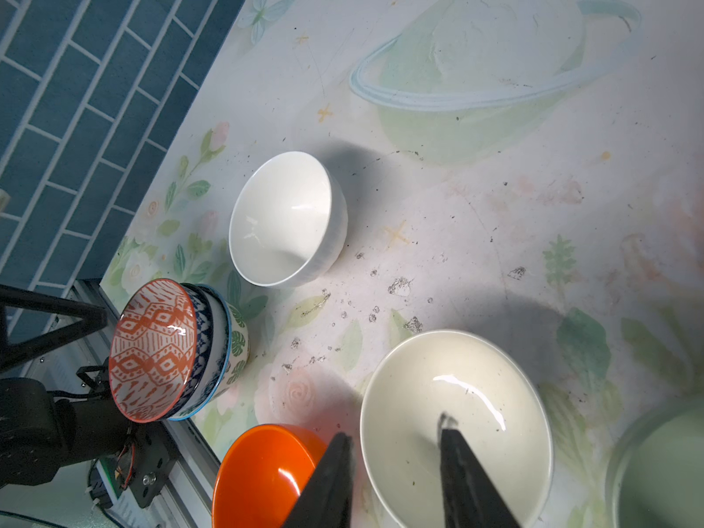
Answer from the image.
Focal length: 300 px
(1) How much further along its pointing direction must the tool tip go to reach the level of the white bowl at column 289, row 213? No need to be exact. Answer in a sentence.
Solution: Moving straight along its axis, the tool tip reaches the level of the white bowl at column 289, row 213 after 10 in.
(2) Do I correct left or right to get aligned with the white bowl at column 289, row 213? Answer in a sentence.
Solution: The side of the gripper that the white bowl at column 289, row 213 is on is the left.
